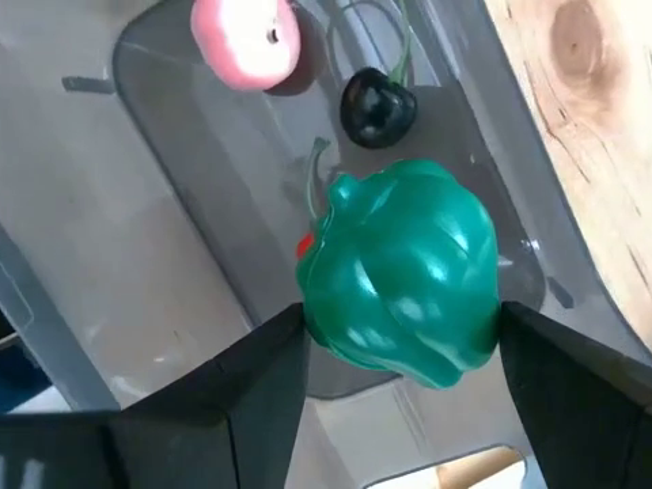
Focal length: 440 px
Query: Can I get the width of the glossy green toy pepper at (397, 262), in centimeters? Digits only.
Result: 4
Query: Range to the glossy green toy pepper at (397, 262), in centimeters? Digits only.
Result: 9
